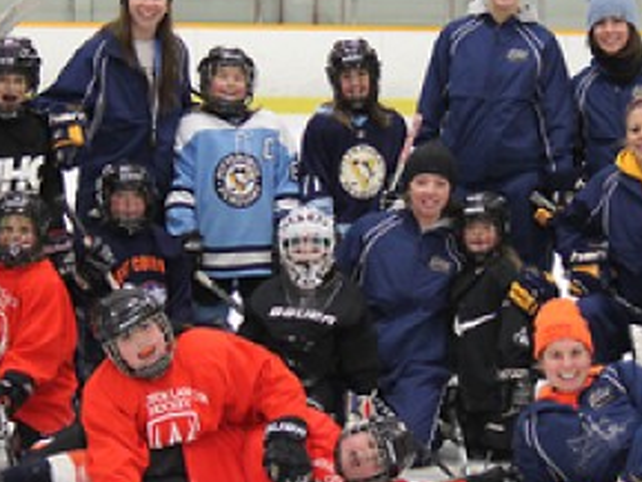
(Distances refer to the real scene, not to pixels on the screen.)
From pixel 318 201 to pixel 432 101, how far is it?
0.68m

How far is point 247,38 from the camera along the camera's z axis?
643 inches

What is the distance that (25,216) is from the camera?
15.4 feet

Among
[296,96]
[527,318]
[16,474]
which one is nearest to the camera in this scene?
[16,474]

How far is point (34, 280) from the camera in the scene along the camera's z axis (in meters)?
4.70

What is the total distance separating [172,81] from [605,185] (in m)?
1.34

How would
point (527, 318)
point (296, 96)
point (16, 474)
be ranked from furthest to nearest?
point (296, 96) > point (527, 318) > point (16, 474)

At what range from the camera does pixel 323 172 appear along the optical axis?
552cm

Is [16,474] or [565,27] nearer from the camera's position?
[16,474]

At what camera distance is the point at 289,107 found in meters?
15.7

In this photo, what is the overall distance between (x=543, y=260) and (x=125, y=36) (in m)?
1.53

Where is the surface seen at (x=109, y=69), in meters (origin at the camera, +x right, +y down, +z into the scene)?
(-0.64, -0.52, 5.30)

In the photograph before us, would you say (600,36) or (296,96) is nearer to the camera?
(600,36)

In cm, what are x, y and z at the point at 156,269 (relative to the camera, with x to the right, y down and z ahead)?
(-48, 8, 506)

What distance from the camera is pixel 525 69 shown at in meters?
5.47

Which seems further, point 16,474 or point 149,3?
point 149,3

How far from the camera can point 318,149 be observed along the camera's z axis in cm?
551

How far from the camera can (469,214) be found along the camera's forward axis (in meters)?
4.89

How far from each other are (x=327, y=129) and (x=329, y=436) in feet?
5.30

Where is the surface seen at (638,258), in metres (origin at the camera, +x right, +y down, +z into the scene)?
(0.90, 0.05, 4.94)

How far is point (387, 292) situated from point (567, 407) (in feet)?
3.21

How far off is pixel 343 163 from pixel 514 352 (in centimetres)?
100

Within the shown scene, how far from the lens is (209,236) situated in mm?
5152
